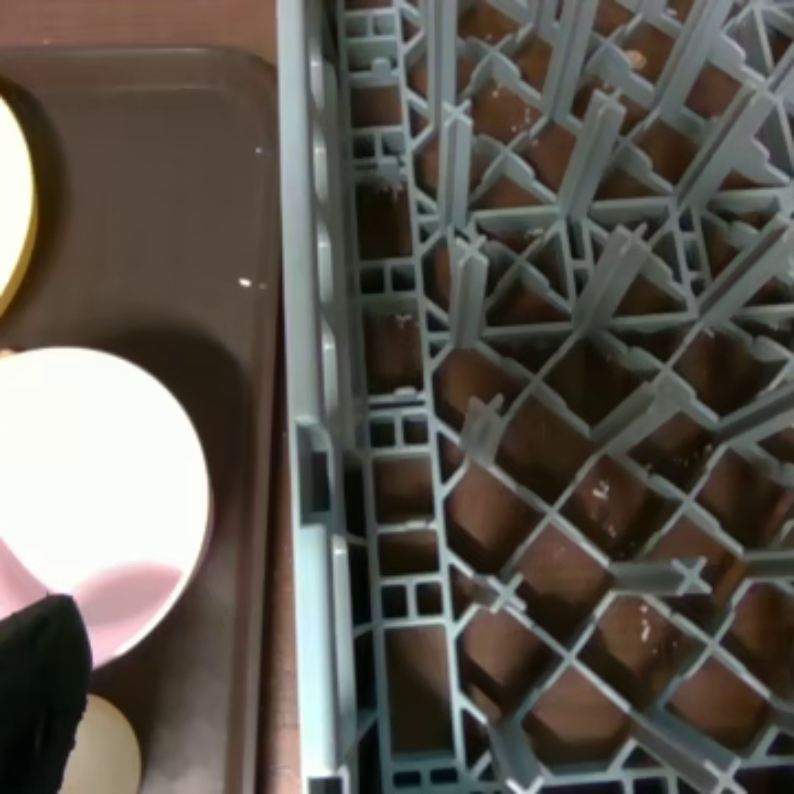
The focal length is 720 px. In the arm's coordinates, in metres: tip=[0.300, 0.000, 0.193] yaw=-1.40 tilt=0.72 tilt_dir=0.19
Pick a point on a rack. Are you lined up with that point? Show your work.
Rack: at (653, 331)
Going straight down, the gripper lands at: (435, 627)
Gap right in the picture ~ 0.094 m
Gap up in the picture ~ 0.122 m
Picture right, in the arm's axes = (cos(yaw), sin(yaw)) = (cos(-1.40), sin(-1.40)) = (0.170, -0.985)
Picture up, in the arm's axes = (-sin(yaw), cos(yaw)) = (0.985, 0.170)
Move = gap right * picture right + gap up * picture up = 0.094 * (0.170, -0.985) + 0.122 * (0.985, 0.170) = (0.136, -0.072) m
New position = tip + move = (0.300, 0.000) + (0.136, -0.072) = (0.436, -0.072) m
Length of the move = sqrt(0.136**2 + (-0.072)**2) = 0.154 m
Lined up (within 0.02 m)? 0.154 >= 0.02, so no
